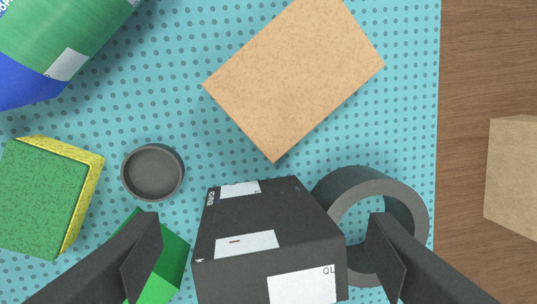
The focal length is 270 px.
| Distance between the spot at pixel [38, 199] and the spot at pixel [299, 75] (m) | 0.223 |
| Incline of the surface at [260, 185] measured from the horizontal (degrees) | 90 |
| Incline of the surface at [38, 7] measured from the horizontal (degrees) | 19 |
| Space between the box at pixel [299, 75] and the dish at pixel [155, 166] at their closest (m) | 0.059 |
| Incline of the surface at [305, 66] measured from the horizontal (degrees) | 0 |
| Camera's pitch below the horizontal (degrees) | 76 |
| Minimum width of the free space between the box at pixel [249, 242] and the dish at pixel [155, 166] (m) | 0.024 |
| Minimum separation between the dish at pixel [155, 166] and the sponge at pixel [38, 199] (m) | 0.018 |
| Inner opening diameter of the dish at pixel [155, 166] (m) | 0.046 |
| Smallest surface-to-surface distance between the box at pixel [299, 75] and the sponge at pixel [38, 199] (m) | 0.108 |
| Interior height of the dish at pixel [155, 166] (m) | 0.012 |
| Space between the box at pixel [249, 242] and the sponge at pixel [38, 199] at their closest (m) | 0.093 |
